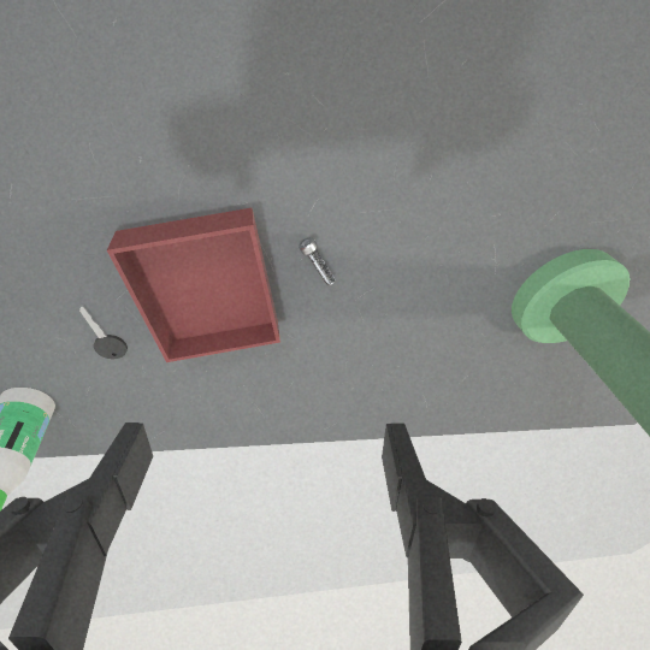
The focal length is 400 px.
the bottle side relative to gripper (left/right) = left
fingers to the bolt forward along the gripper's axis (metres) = 0.166
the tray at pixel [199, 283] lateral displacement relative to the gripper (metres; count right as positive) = -0.066
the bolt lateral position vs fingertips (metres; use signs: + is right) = +0.021
